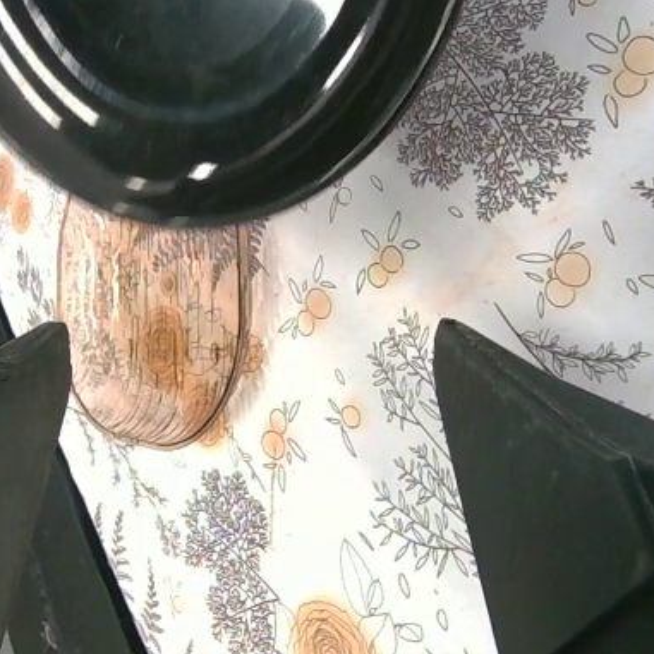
Lateral offset direction of the plate at (206,4) relative to the TCP: left or right?
Answer: Left, judging by the image.
After a 30mm push forward along its pointing axis, is the end effector still shy of the plate at (206,4)?
Answer: yep
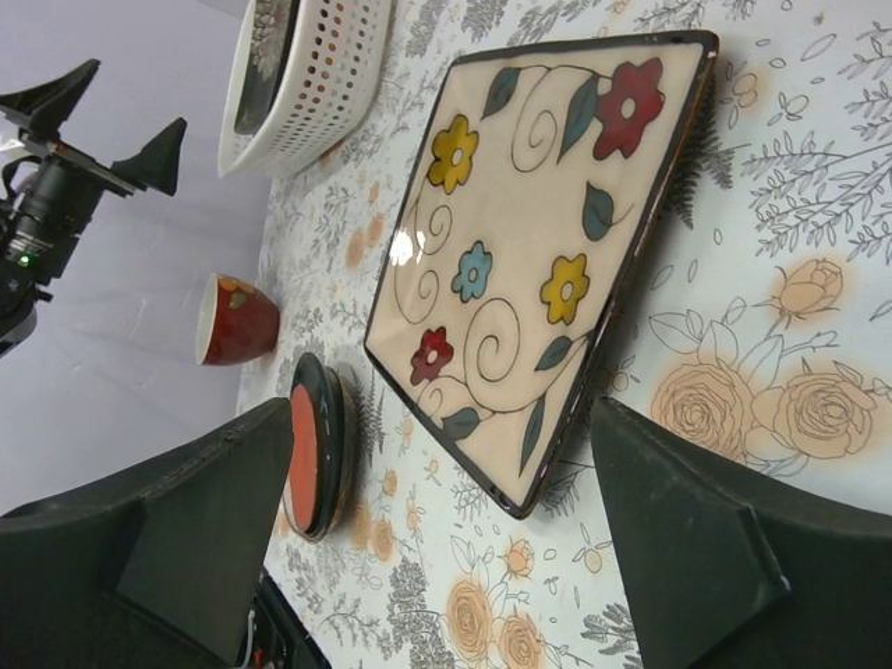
Lateral offset direction of the cream plate at (542,237) relative to the TCP: left or right?
Answer: Right, judging by the image.
After a 71mm push forward along its pointing axis, is the end effector still shy of the cream plate at (542,237)?
Answer: yep
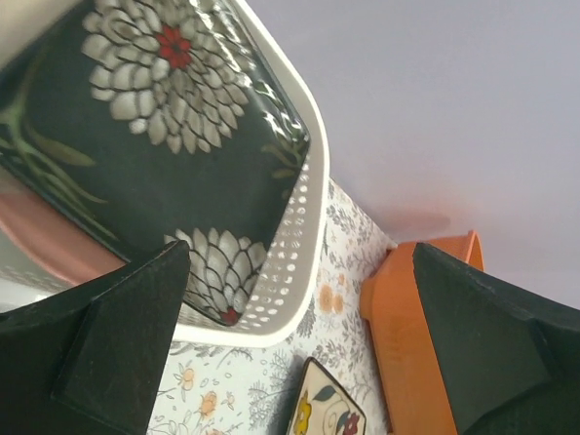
Lateral offset direction of the pink plate at (39,232) relative to the TCP: left or right?
Answer: Left, judging by the image.
After a 250mm push forward along its pointing axis, is the end effector still shy of the dark plate at (146,123)?
Answer: nope
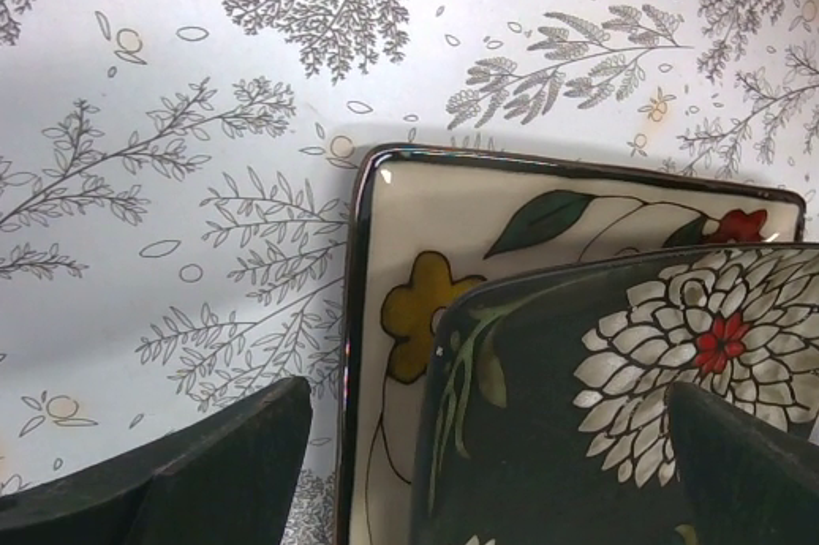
Lateral offset direction of the cream flowered square plate at (405,251) relative to the TCP: left or right?
Answer: Left, judging by the image.
After a 40mm push forward along its pointing axis, is the end effector still shy of the cream flowered square plate at (405,251)?
Answer: yep
